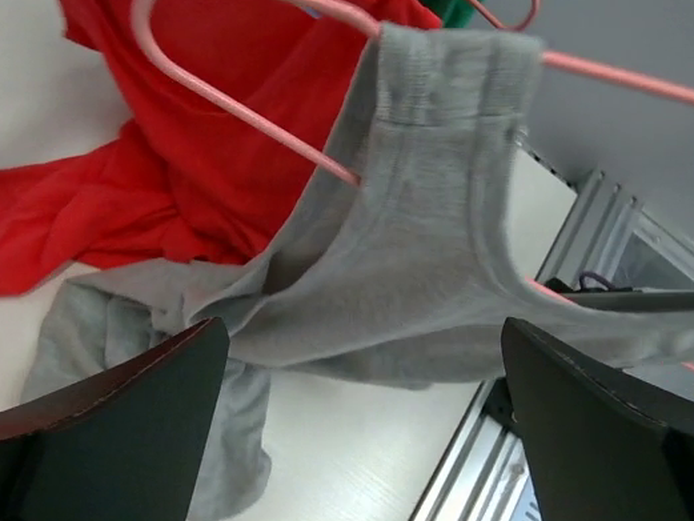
* **distance from camera to the red shirt at [72, 208] (m):** 0.478
* **farther from viewpoint pixel [656, 325] vs pixel [229, 369]:** pixel [229, 369]
* **pixel [610, 208] ↔ pixel [472, 55] distance (m):** 0.659
